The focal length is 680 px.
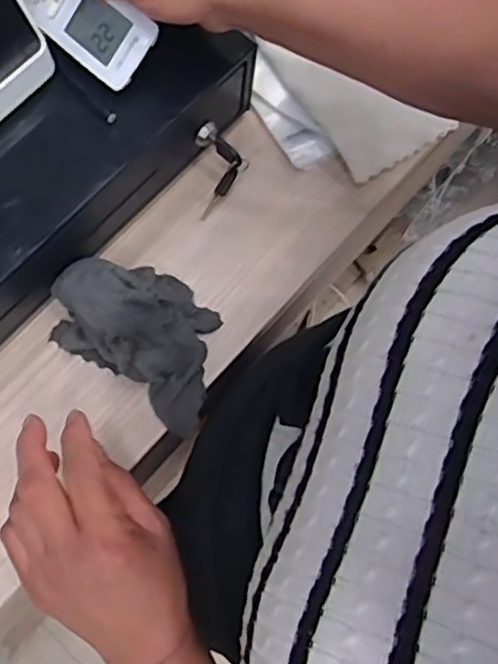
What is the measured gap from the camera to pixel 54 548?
1.150 ft

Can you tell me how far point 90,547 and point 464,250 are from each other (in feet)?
0.755

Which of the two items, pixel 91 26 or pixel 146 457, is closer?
pixel 91 26

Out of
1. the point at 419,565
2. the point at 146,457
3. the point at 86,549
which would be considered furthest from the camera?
the point at 146,457

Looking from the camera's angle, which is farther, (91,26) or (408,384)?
(91,26)

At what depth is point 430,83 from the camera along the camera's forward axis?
427mm

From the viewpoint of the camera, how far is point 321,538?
0.274 meters

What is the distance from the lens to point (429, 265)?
0.300m

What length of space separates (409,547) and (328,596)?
0.037 metres

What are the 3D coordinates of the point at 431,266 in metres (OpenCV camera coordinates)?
(0.077, -0.028, 0.298)

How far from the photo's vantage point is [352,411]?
29.4 centimetres

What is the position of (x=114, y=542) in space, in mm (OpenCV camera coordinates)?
(-70, 109, 347)

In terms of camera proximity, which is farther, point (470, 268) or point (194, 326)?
point (194, 326)

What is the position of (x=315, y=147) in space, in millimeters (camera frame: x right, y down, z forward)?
(55, -155, 580)

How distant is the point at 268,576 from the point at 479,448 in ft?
0.344

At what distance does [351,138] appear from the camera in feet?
1.851

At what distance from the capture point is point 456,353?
27.1 cm

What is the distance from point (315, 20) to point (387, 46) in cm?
4.5

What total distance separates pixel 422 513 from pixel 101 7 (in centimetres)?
38.9

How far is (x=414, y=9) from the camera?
0.398 m

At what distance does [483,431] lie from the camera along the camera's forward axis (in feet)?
0.822

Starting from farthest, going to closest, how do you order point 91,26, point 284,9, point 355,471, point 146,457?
point 146,457 > point 91,26 > point 284,9 > point 355,471

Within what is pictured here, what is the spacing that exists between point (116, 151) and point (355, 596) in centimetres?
33.6
